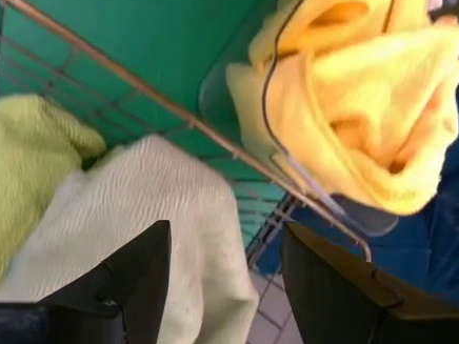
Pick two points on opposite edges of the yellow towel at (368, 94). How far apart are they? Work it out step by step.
Actual size ≈ 16.8 cm
Endpoints: (228, 77), (454, 105)
Apparent size = sqrt((454 - 228)^2 + (105 - 77)^2) = 228 px
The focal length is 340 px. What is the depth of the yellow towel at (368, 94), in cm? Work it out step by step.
Distance = focal length * actual size / apparent size = 340 * 16.8 / 228 = 25.1 cm
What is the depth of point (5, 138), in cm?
20.2
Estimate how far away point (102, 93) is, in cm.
26.3
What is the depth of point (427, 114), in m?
0.23
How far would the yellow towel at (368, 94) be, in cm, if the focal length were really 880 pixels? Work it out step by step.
Distance = focal length * actual size / apparent size = 880 * 16.8 / 228 = 64.8 cm
